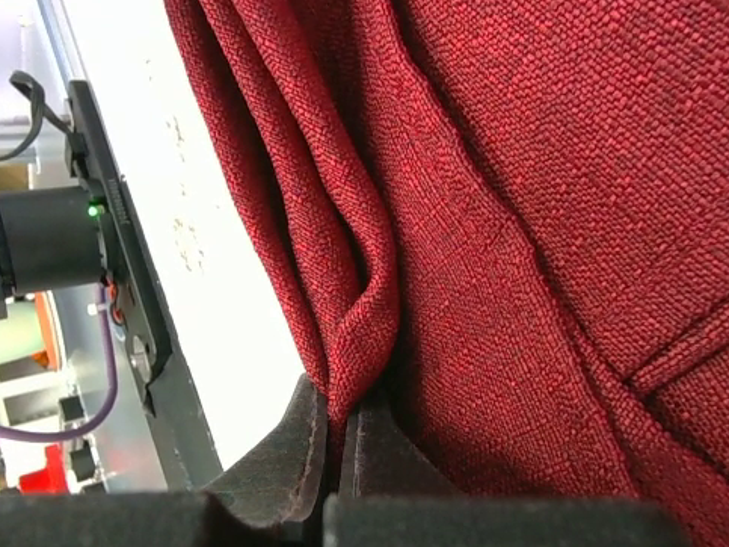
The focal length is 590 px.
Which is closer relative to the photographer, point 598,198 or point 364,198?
point 598,198

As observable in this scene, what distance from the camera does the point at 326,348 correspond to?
12.5 centimetres

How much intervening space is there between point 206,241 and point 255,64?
13.8cm

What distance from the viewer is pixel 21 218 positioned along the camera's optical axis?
34.8cm

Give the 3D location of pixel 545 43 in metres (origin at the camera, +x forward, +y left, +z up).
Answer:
(0.090, -0.027, 0.035)

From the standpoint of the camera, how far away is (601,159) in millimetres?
85

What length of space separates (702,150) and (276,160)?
0.08 meters

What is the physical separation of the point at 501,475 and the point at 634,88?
7.0 cm

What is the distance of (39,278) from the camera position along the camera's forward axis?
35.8cm

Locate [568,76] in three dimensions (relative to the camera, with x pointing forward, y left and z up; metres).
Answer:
(0.088, -0.030, 0.029)

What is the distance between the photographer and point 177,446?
364mm

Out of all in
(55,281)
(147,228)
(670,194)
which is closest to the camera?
(670,194)

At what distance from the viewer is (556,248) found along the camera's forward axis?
0.308 ft

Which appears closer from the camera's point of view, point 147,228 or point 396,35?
point 396,35

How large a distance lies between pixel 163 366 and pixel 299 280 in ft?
0.85

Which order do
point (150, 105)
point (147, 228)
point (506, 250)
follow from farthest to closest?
point (147, 228), point (150, 105), point (506, 250)

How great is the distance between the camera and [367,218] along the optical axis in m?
0.12

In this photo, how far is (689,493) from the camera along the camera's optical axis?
0.261 feet

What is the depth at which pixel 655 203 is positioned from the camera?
0.262 ft

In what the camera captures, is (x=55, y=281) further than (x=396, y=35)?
Yes

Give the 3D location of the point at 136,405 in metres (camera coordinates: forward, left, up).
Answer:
(0.449, 0.175, -0.101)

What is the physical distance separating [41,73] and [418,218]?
0.54m
